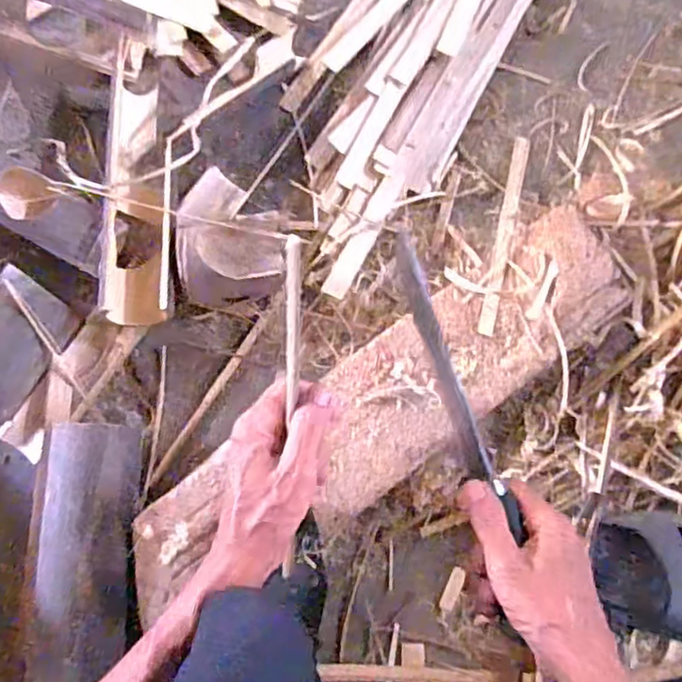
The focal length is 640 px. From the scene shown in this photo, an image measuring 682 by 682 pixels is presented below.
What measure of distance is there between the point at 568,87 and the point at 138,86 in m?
0.477

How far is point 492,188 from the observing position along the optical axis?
2.256 feet

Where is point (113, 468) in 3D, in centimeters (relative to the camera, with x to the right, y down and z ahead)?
(-20.1, 11.3, 56.7)

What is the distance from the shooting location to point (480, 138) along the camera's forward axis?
2.283 feet

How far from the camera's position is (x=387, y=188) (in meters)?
0.661

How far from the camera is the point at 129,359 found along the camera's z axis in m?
0.644

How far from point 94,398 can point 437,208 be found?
0.401 m

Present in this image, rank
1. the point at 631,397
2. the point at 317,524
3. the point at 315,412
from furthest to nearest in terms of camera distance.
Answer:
the point at 631,397, the point at 317,524, the point at 315,412

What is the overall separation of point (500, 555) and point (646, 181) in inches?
18.49

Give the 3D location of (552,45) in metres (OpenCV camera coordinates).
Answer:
(0.238, -0.332, 0.723)

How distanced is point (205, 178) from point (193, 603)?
1.458 ft

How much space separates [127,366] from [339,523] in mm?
263

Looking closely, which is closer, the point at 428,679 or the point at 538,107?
the point at 428,679

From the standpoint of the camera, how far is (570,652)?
37.9cm

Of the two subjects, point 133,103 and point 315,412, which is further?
point 133,103

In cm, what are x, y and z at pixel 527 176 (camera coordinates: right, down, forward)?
(19.9, -17.6, 68.7)

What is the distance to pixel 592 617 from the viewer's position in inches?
15.59

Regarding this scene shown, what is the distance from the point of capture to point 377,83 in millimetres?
667

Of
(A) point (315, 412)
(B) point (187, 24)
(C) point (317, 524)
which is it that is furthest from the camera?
(B) point (187, 24)

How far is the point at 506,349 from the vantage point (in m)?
0.612

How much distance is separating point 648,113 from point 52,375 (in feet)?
2.223

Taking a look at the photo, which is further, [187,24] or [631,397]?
[187,24]

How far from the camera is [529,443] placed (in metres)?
0.606
